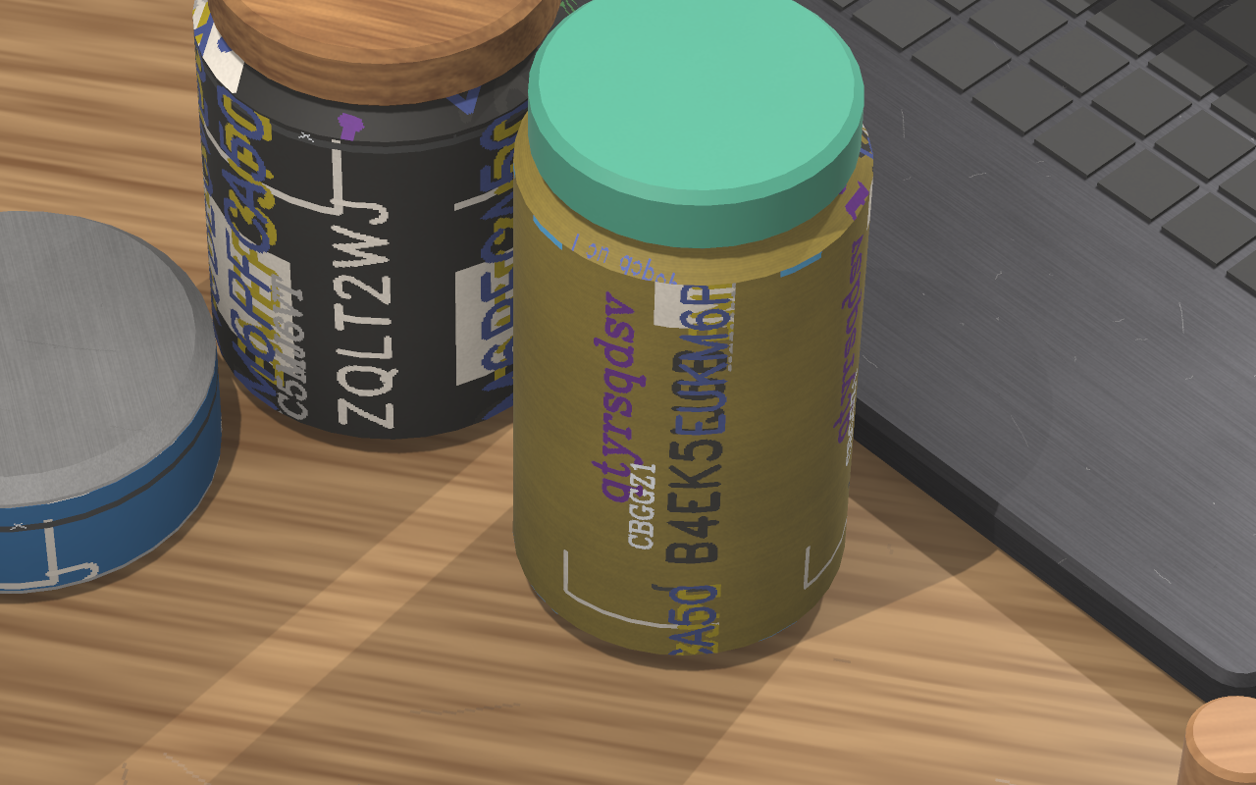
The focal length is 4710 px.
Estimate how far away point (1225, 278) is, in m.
1.02
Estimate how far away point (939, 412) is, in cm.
99.5
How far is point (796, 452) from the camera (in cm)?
92.2
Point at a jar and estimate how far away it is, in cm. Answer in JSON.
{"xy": [687, 318], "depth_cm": 88.5}
